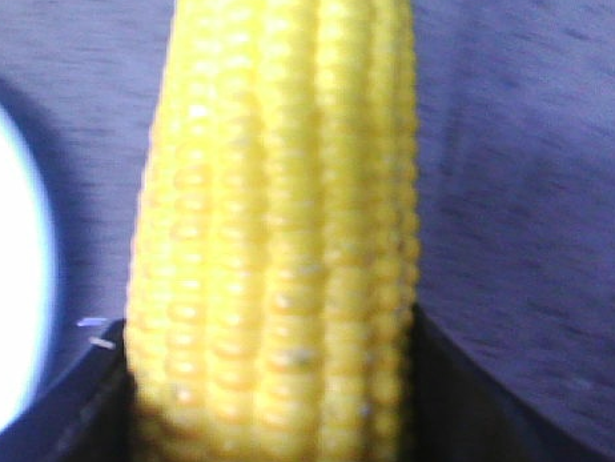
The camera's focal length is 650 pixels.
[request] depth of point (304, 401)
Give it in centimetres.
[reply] 8.4 cm
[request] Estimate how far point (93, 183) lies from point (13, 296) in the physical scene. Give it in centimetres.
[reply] 4.5 cm
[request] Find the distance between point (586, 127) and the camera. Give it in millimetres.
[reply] 198 mm
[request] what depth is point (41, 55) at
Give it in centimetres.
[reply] 23.2 cm
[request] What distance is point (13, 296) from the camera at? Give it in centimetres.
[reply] 20.8 cm
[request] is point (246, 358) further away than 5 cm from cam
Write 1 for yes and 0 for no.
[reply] 1
